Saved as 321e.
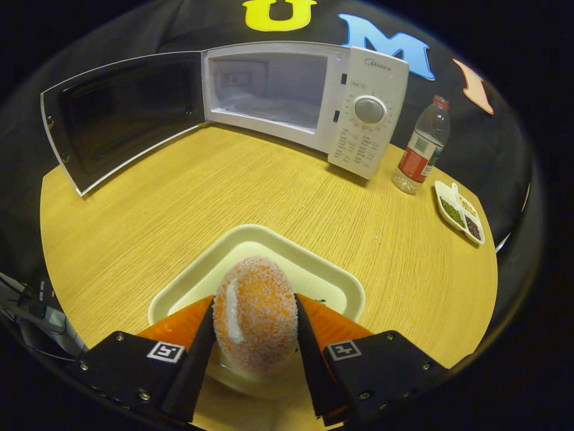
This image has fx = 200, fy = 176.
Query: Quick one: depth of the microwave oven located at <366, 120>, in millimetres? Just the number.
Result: 217
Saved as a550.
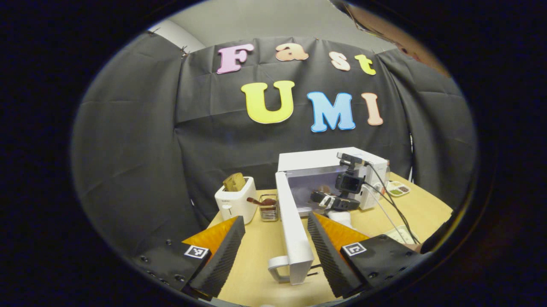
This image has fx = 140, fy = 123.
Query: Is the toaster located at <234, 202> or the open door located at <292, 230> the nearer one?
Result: open door
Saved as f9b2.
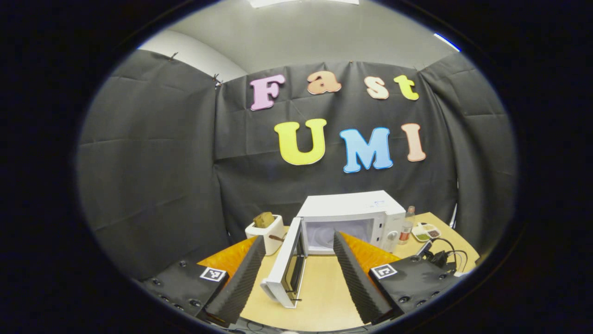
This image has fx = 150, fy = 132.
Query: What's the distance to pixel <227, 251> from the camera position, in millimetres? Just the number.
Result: 98
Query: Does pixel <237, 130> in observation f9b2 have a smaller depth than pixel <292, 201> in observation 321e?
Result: No
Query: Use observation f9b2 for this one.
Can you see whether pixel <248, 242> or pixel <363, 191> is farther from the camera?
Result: pixel <363, 191>
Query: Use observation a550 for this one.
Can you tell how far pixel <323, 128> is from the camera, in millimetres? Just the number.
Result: 881
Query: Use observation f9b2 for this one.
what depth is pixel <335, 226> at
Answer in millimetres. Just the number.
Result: 749
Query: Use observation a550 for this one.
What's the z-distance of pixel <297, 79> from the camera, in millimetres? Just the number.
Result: 810
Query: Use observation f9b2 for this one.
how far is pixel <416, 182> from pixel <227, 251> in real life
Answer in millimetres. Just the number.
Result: 1211
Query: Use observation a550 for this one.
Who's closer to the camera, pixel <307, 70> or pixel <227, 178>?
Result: pixel <227, 178>
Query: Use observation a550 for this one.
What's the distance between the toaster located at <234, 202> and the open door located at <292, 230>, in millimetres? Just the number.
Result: 364
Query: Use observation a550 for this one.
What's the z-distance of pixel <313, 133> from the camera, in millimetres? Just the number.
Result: 884
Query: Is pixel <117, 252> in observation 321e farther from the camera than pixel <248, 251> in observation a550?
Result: No
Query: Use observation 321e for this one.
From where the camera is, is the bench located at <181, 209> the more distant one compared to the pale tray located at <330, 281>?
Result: Yes
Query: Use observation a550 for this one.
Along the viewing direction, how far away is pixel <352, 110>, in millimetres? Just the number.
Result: 857
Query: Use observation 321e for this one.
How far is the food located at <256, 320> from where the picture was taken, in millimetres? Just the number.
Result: 98
